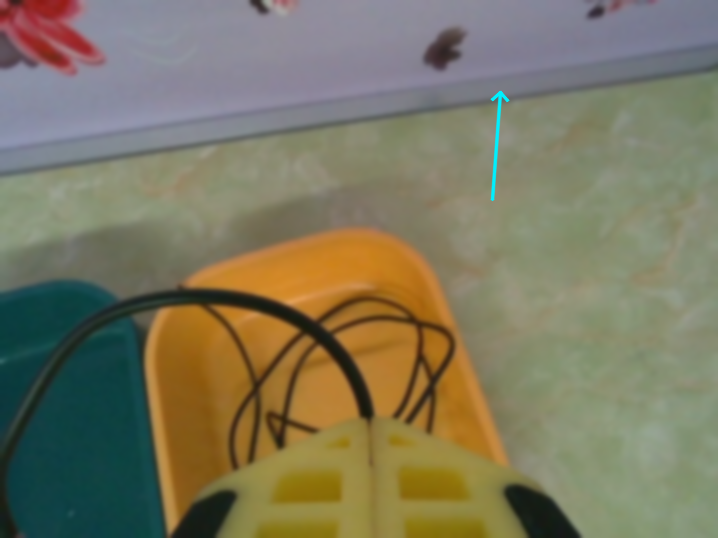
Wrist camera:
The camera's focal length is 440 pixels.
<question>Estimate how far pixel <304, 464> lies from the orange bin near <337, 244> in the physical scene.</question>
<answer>7.5 inches</answer>
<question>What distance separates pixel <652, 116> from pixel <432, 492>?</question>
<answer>15.6 inches</answer>
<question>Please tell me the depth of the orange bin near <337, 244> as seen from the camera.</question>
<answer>10.1 inches</answer>
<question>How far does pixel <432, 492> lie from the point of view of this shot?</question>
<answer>2.9 inches</answer>
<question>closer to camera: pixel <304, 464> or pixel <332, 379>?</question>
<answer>Pixel <304, 464></answer>
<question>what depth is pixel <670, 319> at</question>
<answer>11.7 inches</answer>
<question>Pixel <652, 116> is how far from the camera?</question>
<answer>13.9 inches</answer>
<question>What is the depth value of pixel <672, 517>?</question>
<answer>10.2 inches</answer>
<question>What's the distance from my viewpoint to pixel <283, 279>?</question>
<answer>10.9 inches</answer>
